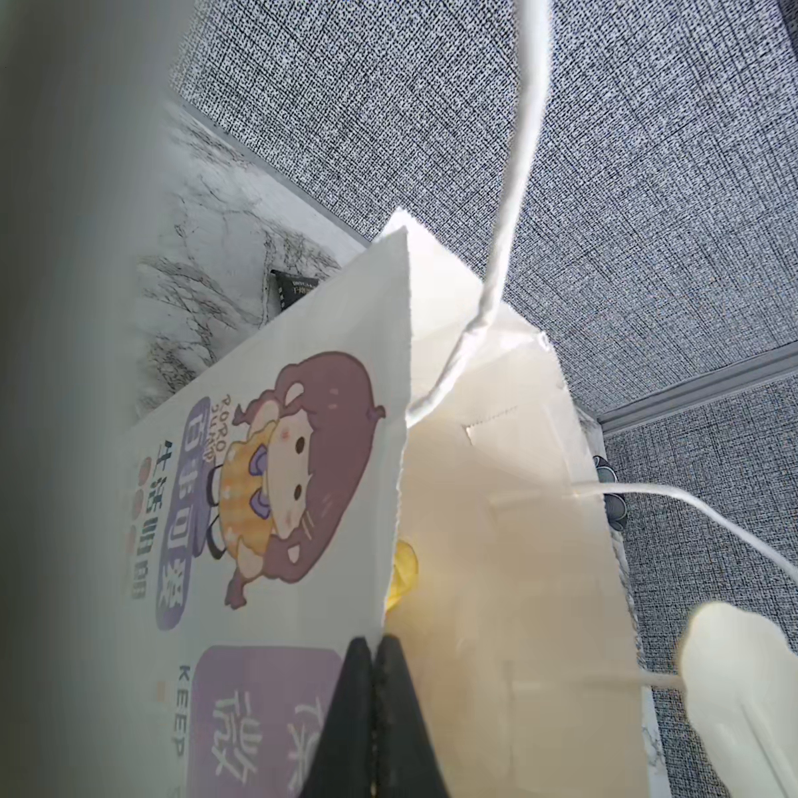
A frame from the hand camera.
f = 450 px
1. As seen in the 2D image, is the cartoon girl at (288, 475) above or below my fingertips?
above
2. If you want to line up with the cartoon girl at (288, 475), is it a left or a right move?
left
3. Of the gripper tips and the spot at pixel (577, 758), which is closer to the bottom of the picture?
the spot at pixel (577, 758)
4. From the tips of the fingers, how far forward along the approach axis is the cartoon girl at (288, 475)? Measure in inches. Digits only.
2.0
